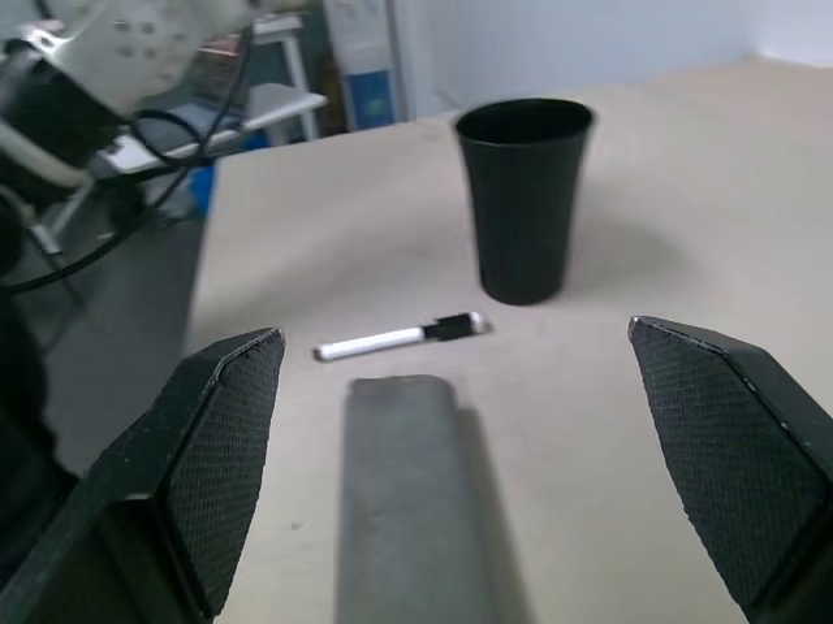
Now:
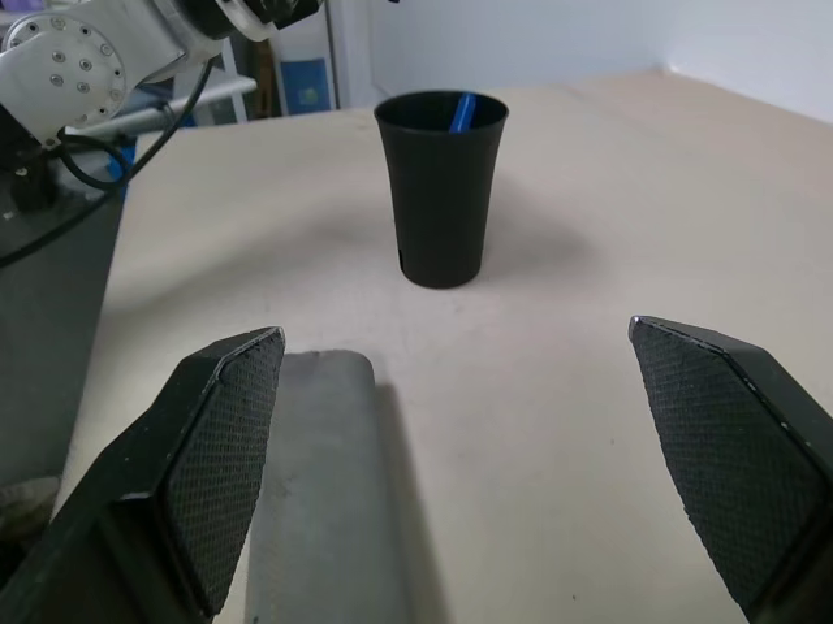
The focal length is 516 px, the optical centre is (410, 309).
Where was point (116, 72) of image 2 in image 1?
moved
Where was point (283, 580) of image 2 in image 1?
[372, 623]
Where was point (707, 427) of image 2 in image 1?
on the gripper
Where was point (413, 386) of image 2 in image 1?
[497, 411]
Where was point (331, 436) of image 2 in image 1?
[416, 467]
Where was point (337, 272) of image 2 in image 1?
[413, 289]
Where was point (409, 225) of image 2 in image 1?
[488, 241]
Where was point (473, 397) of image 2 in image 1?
[562, 423]
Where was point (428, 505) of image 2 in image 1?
[519, 542]
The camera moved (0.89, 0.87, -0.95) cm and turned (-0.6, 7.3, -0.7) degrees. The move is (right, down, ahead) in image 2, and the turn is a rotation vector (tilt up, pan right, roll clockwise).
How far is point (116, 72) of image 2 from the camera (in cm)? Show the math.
Match in image 1: it moved, so can't triangulate
Depth ≈ 28.5 cm
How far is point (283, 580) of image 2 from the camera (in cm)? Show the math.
Match in image 1: (372, 623)
Lens distortion: small
With the camera's turn undone = (372, 623) rotated by (0.6, -7.3, 0.7) degrees = (301, 620)
Shift in y = 620 - 580 = 40 px
Pixels from centre = 620 - 309 = 311 px
Depth = (focal length × move down - pixels from centre × move ahead) / shift = (516 × 0.87 - 311 × (-0.95)) / 40 = (448.92 - (-295.45)) / 40 = 744.37 / 40 = 18.6 cm
